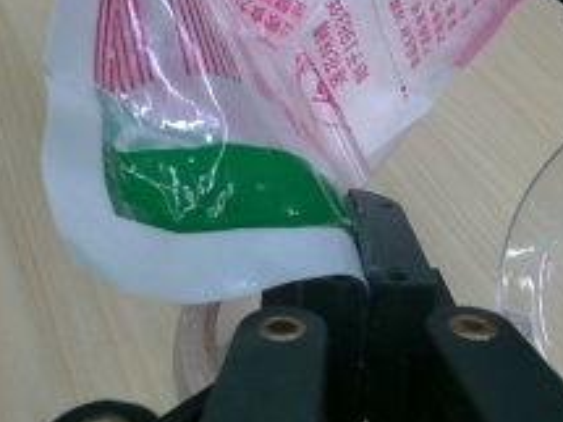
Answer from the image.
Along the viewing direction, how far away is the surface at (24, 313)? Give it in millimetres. 238 millimetres
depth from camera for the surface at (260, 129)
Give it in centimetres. 9.6 centimetres
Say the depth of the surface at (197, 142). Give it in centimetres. 9.2 centimetres
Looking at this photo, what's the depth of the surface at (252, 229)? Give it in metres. 0.090 metres
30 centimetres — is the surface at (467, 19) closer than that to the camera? yes
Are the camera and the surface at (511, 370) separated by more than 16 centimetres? no
